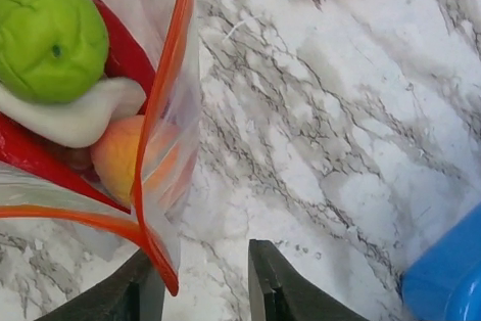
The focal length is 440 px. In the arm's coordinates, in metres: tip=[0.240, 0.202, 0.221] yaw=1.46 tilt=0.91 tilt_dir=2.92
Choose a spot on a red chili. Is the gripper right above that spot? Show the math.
Red chili: pixel (128, 63)
Spot straight below the gripper: (181, 223)
Error right in the image ≈ -0.037 m
Error up in the image ≈ 0.104 m
Image right, in the arm's axes = (cos(yaw), sin(yaw)) = (cos(1.46), sin(1.46)) = (0.111, 0.994)
Image up, in the arm's axes = (-sin(yaw), cos(yaw)) = (-0.994, 0.111)
Move = error right × image right + error up × image up = -0.037 × (0.111, 0.994) + 0.104 × (-0.994, 0.111) = (-0.107, -0.025) m
New position = tip + move = (0.240, 0.202) + (-0.107, -0.025) = (0.133, 0.177) m
Distance to move = √((-0.107)² + (-0.025)²) = 0.110 m
Lined up (within 0.02 m)? 0.110 ≥ 0.02, so no
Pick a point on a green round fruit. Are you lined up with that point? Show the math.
Green round fruit: pixel (40, 26)
Spot straight below the gripper: (181, 223)
Error right in the image ≈ -0.075 m
Error up in the image ≈ 0.101 m
Image right, in the arm's axes = (cos(yaw), sin(yaw)) = (cos(1.46), sin(1.46)) = (0.111, 0.994)
Image up, in the arm's axes = (-sin(yaw), cos(yaw)) = (-0.994, 0.111)
Move = error right × image right + error up × image up = -0.075 × (0.111, 0.994) + 0.101 × (-0.994, 0.111) = (-0.109, -0.063) m
New position = tip + move = (0.240, 0.202) + (-0.109, -0.063) = (0.131, 0.139) m
Distance to move = √((-0.109)² + (-0.063)²) = 0.126 m
Lined up (within 0.02 m)? 0.126 ≥ 0.02, so no
